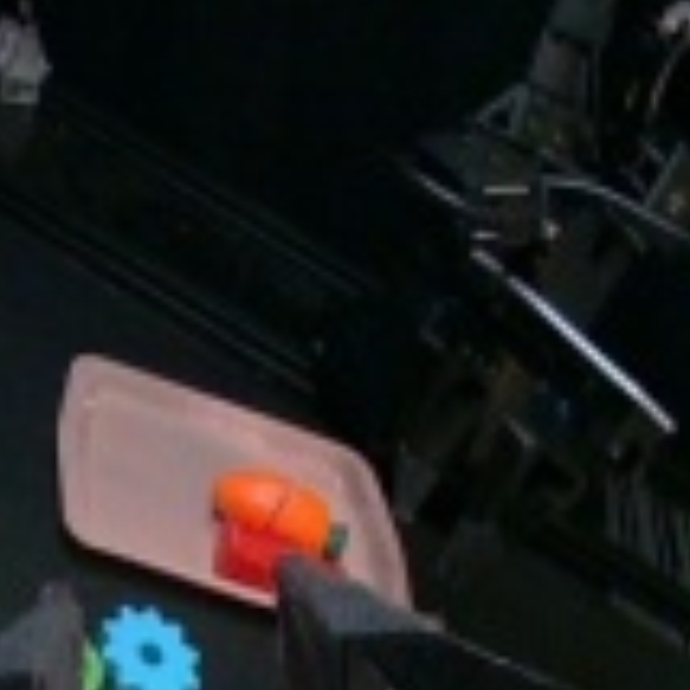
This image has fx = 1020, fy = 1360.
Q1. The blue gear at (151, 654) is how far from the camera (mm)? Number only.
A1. 508

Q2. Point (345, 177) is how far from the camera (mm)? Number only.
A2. 952

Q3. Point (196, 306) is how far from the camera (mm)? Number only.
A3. 776

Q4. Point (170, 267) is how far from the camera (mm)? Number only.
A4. 808

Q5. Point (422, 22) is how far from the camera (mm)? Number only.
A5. 903

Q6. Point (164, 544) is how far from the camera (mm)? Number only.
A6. 576

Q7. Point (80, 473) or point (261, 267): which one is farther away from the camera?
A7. point (261, 267)

